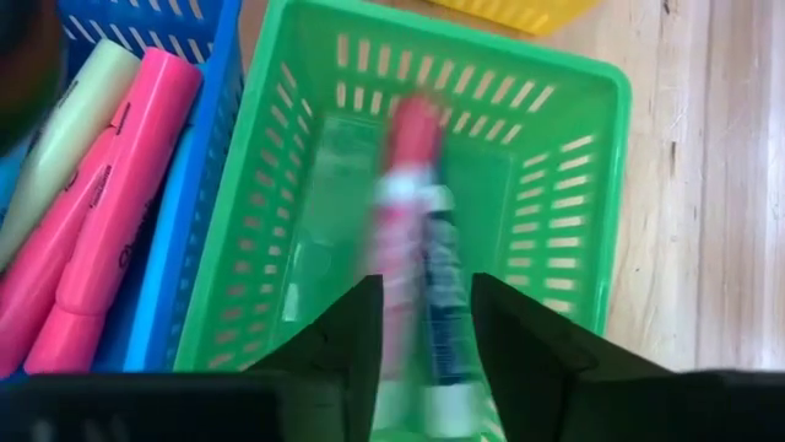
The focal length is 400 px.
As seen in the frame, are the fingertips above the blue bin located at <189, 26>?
no
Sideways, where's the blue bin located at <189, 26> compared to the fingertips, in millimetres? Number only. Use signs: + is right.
-82
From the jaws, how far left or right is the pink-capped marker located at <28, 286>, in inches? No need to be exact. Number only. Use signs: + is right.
-5
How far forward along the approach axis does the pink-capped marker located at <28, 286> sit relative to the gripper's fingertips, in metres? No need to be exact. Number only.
0.02
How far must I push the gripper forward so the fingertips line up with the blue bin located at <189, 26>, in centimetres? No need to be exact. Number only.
6
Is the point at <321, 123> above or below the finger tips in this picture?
above
